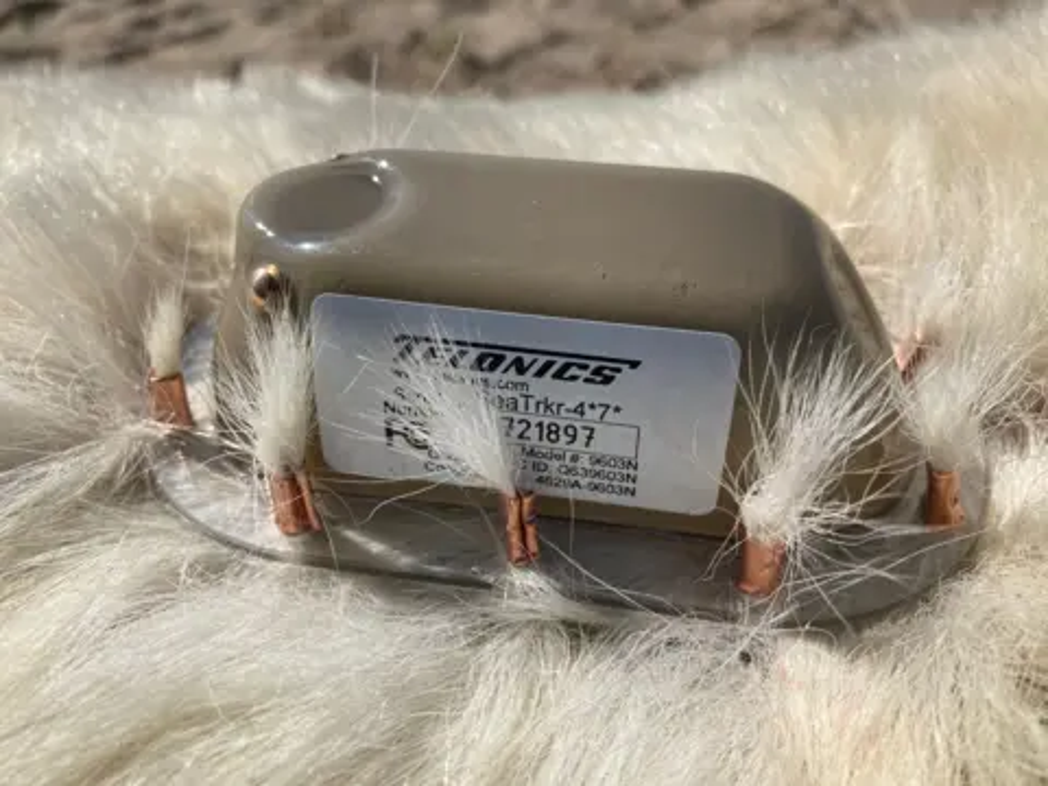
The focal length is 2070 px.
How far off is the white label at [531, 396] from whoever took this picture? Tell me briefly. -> It's roughly 266 millimeters from the lens.
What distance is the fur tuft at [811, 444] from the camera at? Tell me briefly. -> The camera is 262 millimeters from the fur tuft at [811, 444].
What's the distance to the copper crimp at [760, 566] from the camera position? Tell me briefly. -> Close to 269 millimeters.
